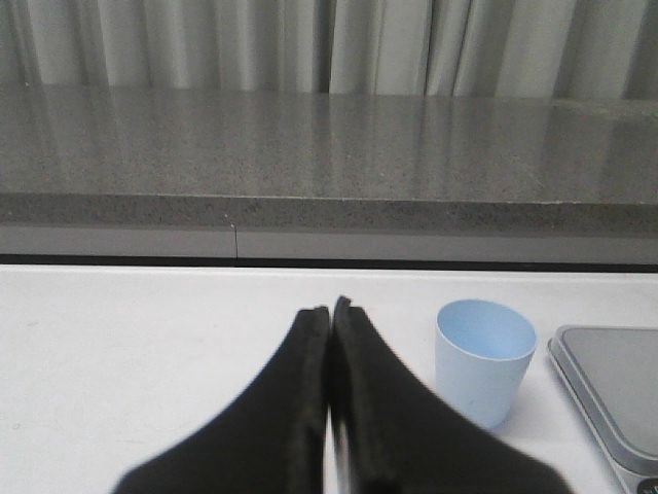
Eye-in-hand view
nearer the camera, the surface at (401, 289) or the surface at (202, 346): The surface at (202, 346)
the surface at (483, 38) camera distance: 43.5 inches
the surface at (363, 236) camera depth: 24.1 inches
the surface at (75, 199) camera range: 22.6 inches
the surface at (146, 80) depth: 45.7 inches
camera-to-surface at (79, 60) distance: 45.1 inches
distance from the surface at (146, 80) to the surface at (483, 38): 29.9 inches
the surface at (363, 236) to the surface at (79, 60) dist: 35.1 inches
